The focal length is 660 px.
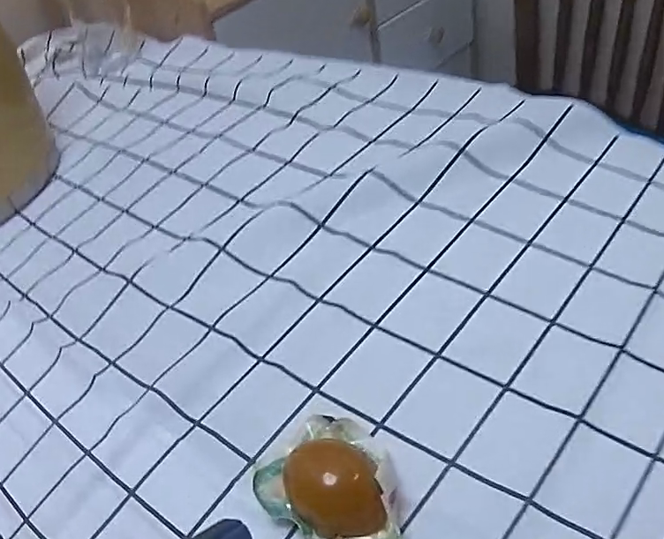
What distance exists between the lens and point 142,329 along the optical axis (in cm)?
36.0

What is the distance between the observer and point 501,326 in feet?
1.028

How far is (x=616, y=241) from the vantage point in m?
0.344

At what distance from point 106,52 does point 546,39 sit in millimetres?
738

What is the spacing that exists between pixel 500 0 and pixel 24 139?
0.873 m

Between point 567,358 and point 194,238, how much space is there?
23.6cm

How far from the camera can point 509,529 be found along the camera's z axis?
0.237m

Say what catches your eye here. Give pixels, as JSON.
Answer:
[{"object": "clear crinkled wrapper", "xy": [335, 488]}]

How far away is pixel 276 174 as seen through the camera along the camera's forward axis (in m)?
0.445

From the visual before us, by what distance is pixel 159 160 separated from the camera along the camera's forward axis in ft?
1.615

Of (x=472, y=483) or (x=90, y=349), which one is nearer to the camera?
(x=472, y=483)

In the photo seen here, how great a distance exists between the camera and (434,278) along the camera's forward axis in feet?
1.136

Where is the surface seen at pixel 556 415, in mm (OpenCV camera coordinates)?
(98, 63, 271)

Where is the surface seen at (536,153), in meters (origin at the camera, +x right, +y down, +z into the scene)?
(0.130, -0.079, 0.411)

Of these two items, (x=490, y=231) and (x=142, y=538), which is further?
(x=490, y=231)

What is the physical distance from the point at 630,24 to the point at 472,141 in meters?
0.708

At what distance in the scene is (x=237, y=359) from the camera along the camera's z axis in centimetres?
33.0
